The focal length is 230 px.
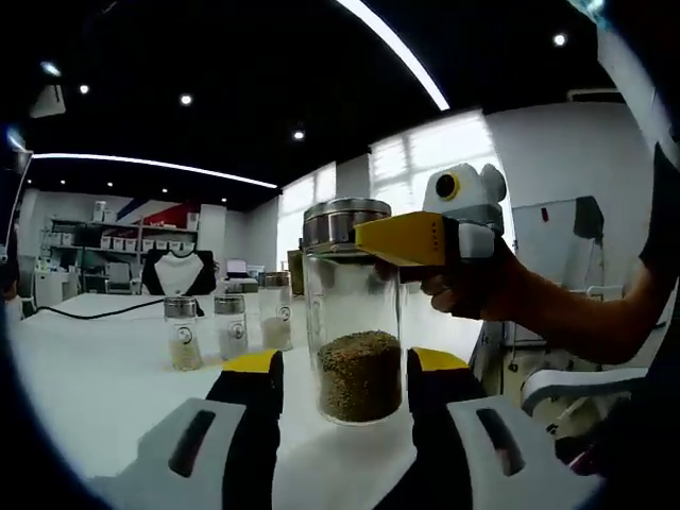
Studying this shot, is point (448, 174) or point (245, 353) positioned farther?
point (245, 353)

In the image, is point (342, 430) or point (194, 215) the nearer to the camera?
point (342, 430)

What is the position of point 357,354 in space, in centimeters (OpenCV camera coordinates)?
(0.5, 4.8, 9.8)

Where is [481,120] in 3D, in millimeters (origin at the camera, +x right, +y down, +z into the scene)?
(1579, -1559, 1915)

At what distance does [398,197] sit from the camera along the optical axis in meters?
2.67

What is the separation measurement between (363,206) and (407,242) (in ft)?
0.09

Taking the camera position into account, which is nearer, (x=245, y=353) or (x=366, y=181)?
(x=245, y=353)

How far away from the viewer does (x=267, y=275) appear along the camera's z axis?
1.043 ft

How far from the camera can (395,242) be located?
0.301 ft

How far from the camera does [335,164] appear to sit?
348.3 centimetres

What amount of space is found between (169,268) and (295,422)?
125.1 centimetres

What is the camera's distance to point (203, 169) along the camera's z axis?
301.2cm

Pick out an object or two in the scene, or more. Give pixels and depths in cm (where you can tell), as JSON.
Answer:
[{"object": "white bench", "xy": [96, 372]}, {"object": "bottle", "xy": [359, 319], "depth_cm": 10.1}, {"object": "black cable", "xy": [101, 316]}]

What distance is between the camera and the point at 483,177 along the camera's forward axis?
0.17 meters

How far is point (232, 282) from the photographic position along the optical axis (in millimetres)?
2638

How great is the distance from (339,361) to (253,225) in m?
5.68

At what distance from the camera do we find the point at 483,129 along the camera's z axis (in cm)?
191.1

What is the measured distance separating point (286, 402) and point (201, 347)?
20.3 centimetres
